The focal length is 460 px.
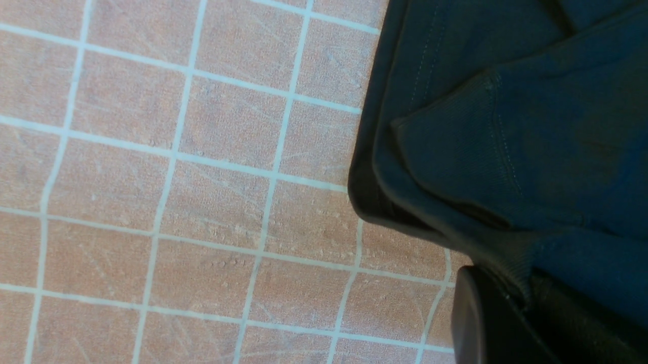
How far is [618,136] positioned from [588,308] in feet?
0.582

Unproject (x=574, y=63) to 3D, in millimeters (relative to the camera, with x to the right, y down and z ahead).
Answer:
(127, -64, 233)

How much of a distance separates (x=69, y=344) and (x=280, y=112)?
0.504 feet

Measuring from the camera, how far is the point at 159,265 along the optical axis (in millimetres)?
226

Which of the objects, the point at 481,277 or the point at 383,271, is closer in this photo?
the point at 481,277

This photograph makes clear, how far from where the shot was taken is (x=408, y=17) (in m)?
0.227

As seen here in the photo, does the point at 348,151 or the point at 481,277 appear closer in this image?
the point at 481,277

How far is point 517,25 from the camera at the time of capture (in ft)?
0.764

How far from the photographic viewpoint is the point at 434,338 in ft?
0.813

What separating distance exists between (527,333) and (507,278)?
21 mm

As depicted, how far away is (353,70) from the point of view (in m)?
0.231

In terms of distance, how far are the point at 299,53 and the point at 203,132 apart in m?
0.061

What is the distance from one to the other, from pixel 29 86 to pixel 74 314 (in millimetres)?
110

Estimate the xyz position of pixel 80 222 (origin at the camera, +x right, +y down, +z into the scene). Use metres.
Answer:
(-0.117, 0.016, 0.220)

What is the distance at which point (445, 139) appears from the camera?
225mm

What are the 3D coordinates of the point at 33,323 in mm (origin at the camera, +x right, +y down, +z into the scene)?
(-141, 65, 221)

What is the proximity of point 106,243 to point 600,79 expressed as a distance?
0.261 meters

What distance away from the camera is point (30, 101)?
21.2cm

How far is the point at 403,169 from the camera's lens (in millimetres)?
224

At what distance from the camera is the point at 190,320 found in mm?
231
